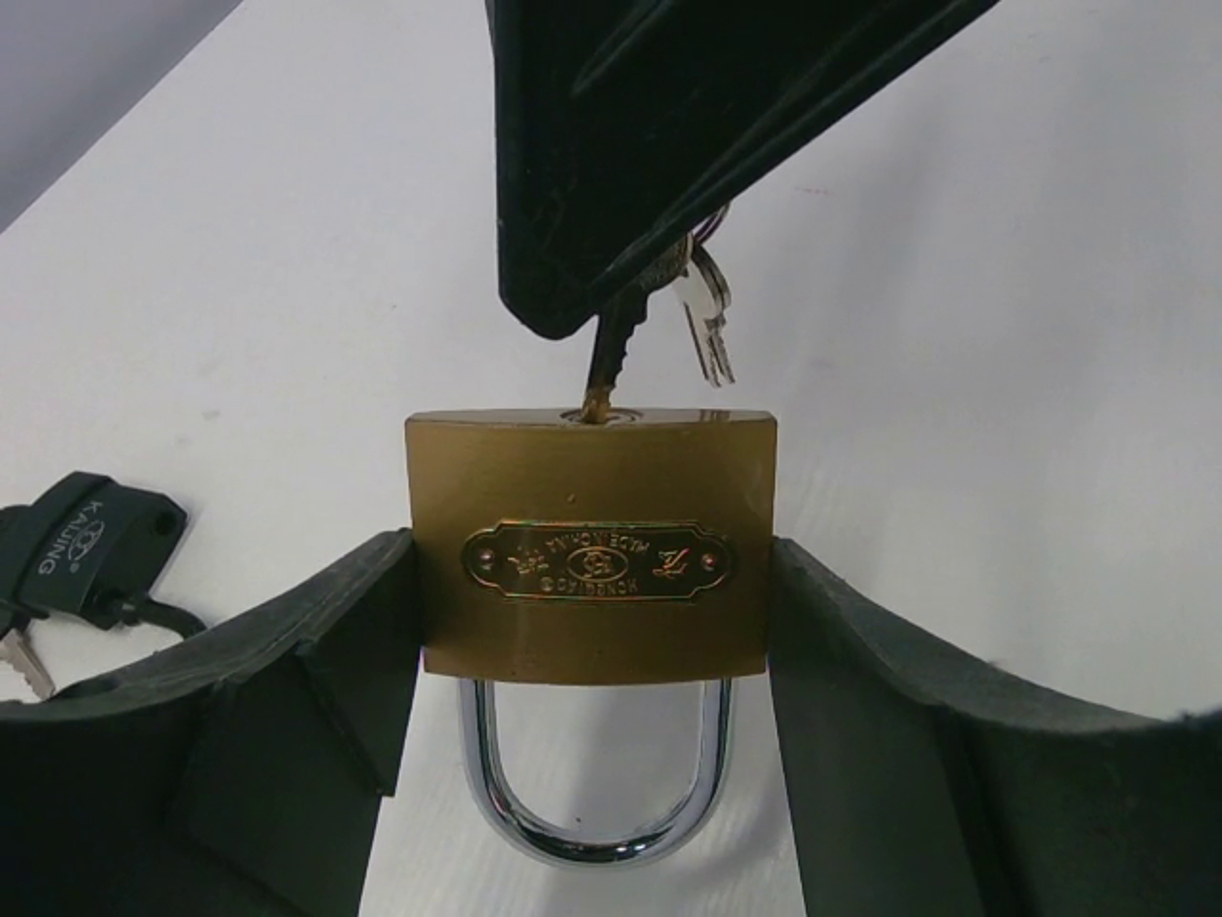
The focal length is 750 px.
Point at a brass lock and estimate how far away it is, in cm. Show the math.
Location: (592, 553)
Endpoints: (417, 547), (768, 547)
Size in pixels = 768 - 417 = 351 px
Real size ~ 6.4 cm
Depth = focal length * real size / size in pixels = 750 * 6.4 / 351 = 13.7 cm
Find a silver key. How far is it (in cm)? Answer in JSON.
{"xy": [701, 287], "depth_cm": 13.5}
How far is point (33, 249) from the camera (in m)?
0.445
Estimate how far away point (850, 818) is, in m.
0.088
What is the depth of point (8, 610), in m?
0.280
